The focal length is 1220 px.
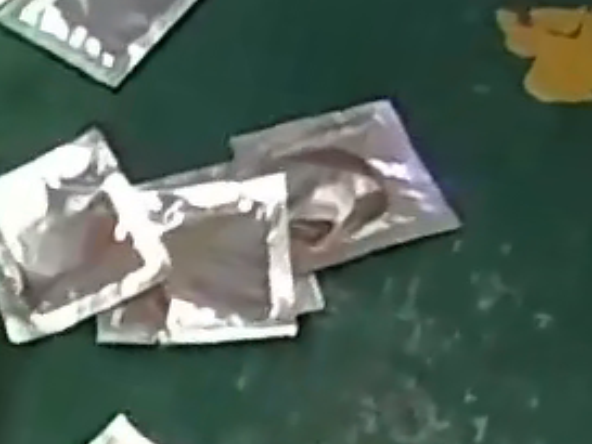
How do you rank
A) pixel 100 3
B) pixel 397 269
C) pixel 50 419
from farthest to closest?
pixel 100 3, pixel 397 269, pixel 50 419

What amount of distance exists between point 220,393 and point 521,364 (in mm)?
106

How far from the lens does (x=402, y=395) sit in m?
0.429

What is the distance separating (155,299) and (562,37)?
0.691ft

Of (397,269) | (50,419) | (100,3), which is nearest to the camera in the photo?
(50,419)

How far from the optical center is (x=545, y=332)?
44.6cm

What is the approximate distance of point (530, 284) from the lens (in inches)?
17.97

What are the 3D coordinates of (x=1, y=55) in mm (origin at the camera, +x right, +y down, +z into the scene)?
(-119, -68, 493)

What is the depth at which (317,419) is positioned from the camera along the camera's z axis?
1.375ft

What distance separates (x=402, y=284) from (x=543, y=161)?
82 mm

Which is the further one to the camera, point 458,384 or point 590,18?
point 590,18

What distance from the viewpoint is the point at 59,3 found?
0.504 meters

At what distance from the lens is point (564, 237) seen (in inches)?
18.47

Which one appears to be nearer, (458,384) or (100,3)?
(458,384)

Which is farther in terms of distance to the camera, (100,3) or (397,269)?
(100,3)

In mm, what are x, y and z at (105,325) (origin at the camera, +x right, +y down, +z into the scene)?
(-67, 36, 427)

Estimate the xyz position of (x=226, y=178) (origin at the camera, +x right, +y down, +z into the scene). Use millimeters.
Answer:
(-26, -16, 462)

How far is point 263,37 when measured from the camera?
51.2 cm

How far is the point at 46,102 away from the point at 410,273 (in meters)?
0.157

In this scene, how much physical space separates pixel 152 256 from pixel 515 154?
151mm

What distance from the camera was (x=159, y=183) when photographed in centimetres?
46.1

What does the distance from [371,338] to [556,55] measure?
157mm

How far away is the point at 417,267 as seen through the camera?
459mm
